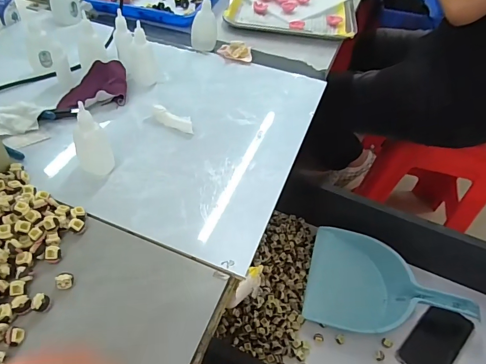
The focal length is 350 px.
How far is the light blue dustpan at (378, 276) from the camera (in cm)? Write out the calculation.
Edge pixels: (307, 277), (480, 311)
True span ~ 33.7 cm
Span in the image = sqrt((480 - 307)**2 + (311 - 277)**2) = 176 px
Distance = focal length * true span / span in the image = 350 * 33.7 / 176 = 67.0 cm
